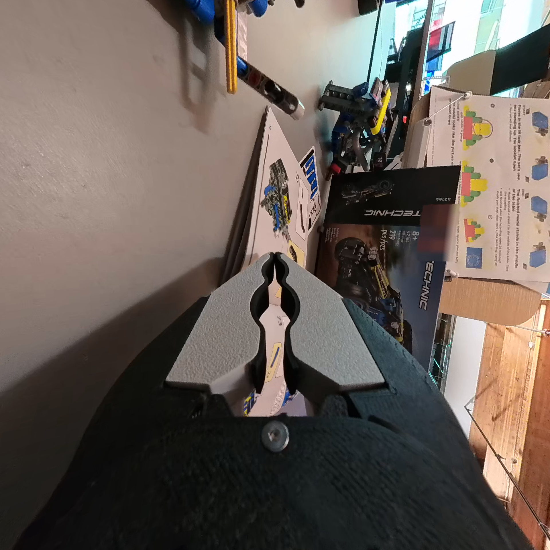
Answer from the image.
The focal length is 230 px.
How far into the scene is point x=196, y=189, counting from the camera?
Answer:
11.9 centimetres.
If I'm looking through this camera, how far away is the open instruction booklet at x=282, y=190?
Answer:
19.0 centimetres.
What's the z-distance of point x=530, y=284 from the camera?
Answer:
34.5 centimetres.
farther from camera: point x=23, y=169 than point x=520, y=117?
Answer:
No.
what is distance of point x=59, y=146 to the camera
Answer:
7.2 centimetres.
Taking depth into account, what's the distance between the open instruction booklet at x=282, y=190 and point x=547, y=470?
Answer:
647.1 centimetres.
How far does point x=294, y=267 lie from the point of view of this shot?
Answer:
11.6 centimetres.
